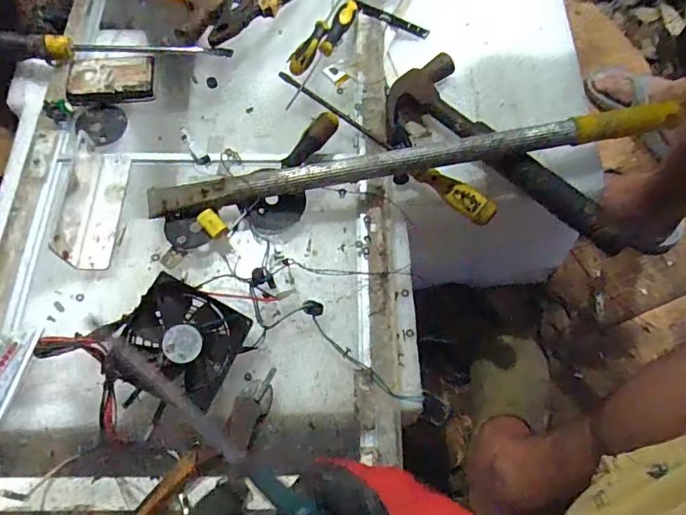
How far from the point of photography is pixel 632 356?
0.748m

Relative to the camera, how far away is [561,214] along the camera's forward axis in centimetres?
49.6

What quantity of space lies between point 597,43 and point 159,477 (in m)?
1.084

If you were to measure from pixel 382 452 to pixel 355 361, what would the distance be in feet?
0.266

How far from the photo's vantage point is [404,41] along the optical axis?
2.052 ft

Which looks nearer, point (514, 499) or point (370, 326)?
point (370, 326)

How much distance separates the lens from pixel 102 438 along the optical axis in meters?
0.418

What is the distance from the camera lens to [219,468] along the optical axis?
1.354 ft

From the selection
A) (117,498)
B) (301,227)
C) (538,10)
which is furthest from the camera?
(538,10)

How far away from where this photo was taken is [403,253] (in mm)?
522

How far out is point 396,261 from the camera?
51.7 centimetres

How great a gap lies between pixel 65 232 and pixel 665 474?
55.7 centimetres

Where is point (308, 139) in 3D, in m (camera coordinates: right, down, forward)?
(-0.038, -0.128, 0.530)

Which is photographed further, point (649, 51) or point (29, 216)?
point (649, 51)

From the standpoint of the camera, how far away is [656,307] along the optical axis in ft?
2.530

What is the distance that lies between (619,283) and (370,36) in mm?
545

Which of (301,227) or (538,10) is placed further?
(538,10)

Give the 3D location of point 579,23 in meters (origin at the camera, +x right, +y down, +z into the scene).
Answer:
(0.506, -0.500, 1.041)

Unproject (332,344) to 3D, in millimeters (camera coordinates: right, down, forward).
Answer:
(-10, 81, 457)

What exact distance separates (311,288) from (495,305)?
0.384 m

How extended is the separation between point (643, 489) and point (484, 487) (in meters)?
0.266

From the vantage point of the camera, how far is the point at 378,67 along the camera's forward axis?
60.6cm

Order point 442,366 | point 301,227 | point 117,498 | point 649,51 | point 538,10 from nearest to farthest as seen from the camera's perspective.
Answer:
point 117,498
point 301,227
point 538,10
point 442,366
point 649,51
